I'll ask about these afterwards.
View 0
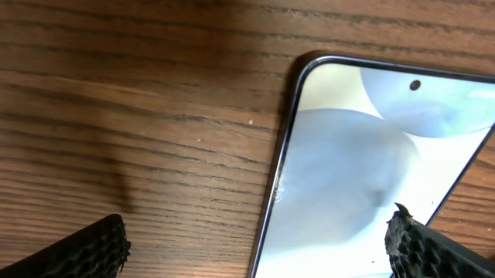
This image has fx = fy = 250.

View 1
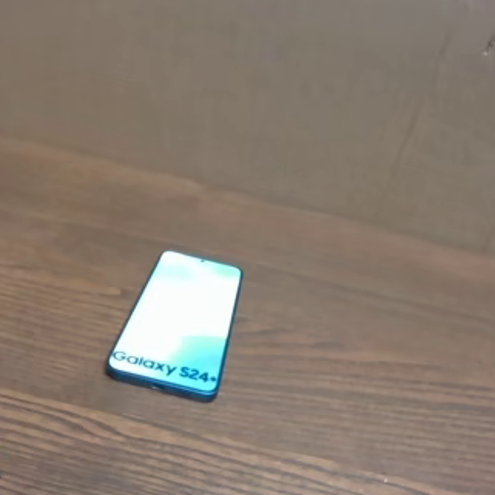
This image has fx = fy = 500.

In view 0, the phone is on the right.
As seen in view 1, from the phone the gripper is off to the right.
